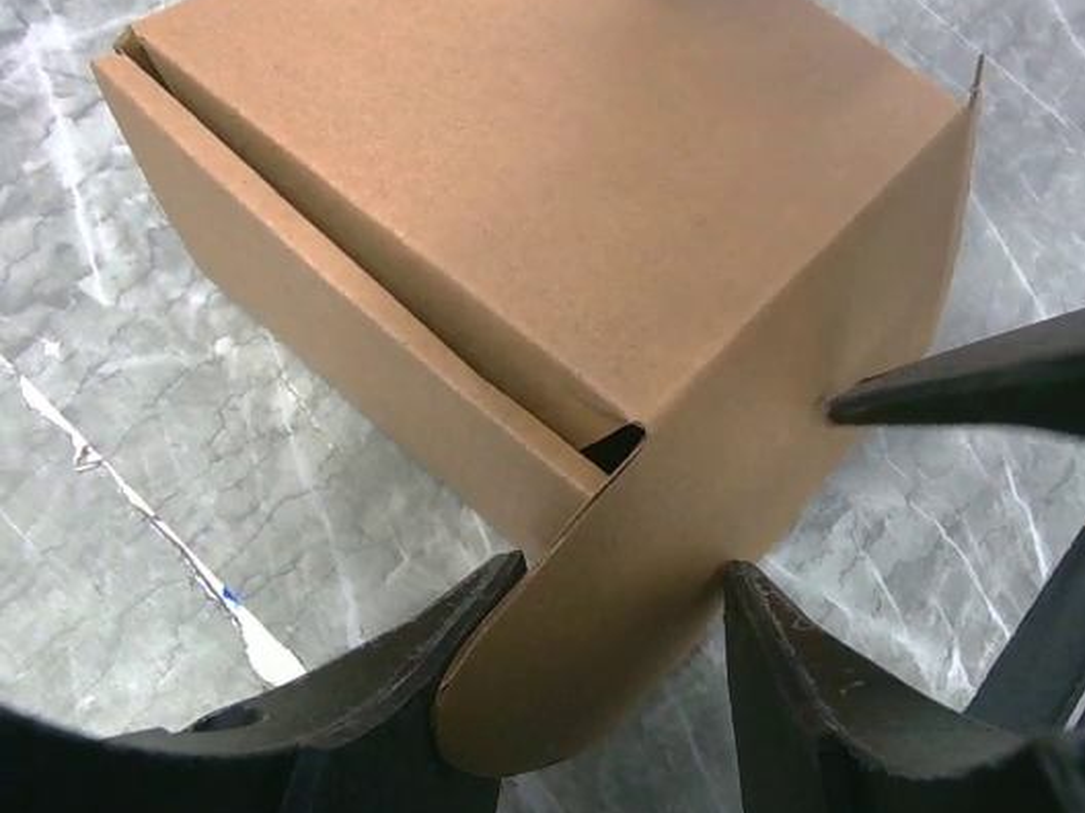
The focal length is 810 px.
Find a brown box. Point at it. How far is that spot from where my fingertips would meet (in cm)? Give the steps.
Where the fingertips would meet: at (622, 577), depth ≈ 14.9 cm
Brown box: at (568, 218), depth ≈ 11.9 cm
Ahead = object depth − fingertip depth = 11.9 − 14.9 = -3.0 cm
Right of the fingertips ≈ -0.7 cm
Down from the fingertips ≈ -5.7 cm
Straight-line distance = √(ahead² + right² + down²) = √((-3.0)² + (-0.7)² + (-5.7)²) = 6.5 cm
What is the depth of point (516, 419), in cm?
11.4
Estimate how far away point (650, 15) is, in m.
0.142
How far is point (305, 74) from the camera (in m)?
0.122
